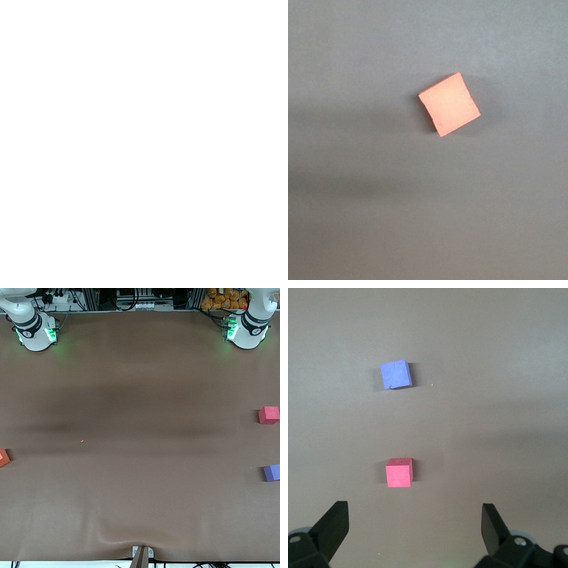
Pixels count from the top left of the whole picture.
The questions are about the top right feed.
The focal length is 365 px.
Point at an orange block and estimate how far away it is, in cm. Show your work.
Location: (450, 105)
Edges: (438, 82), (461, 126)
Size in pixels = sqrt((461 - 438)^2 + (126 - 82)^2) = 50 px
Actual size: about 6.8 cm
Distance from the camera = focal length * actual size / size in pixels = 365 * 6.8 / 50 = 49.6 cm
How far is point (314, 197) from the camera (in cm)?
56.5
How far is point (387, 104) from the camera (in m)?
0.522
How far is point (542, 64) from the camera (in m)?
0.499
